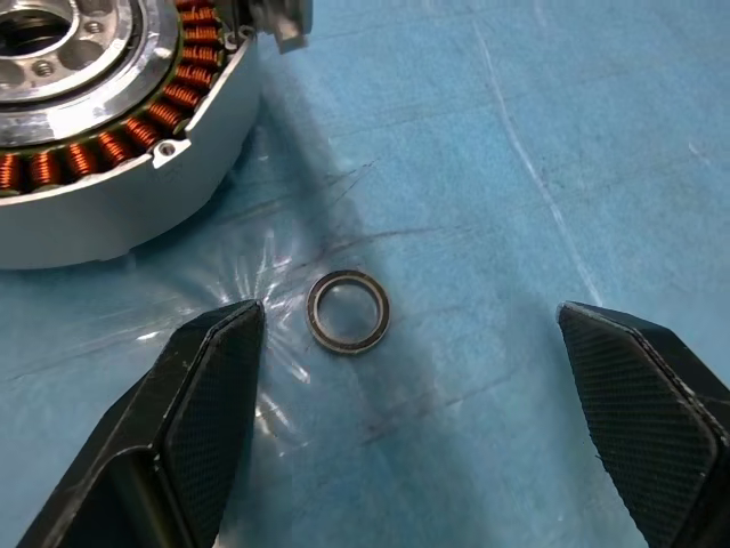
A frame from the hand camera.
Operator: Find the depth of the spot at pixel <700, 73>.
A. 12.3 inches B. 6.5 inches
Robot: B
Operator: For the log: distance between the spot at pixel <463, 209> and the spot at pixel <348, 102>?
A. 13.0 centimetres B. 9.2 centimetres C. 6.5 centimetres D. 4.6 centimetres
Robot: D
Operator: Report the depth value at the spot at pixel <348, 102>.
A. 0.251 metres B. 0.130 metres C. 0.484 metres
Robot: B
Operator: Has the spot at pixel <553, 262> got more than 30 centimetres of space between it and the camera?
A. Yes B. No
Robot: B
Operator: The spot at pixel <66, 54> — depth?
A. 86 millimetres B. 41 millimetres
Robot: A
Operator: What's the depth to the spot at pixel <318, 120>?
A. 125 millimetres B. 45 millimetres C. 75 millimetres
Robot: A
